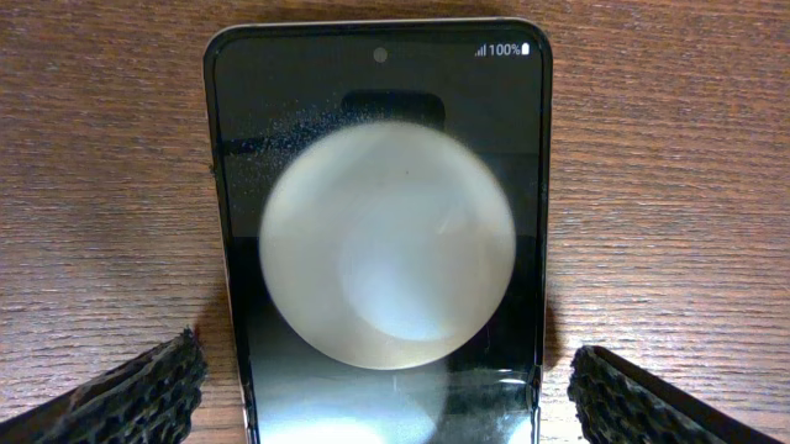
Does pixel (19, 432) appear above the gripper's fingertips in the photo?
No
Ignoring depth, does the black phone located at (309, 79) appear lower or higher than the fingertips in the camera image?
Higher
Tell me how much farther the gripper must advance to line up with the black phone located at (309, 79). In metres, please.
0.015 metres
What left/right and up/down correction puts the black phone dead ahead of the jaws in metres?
Left by 0.017 metres, up by 0.063 metres
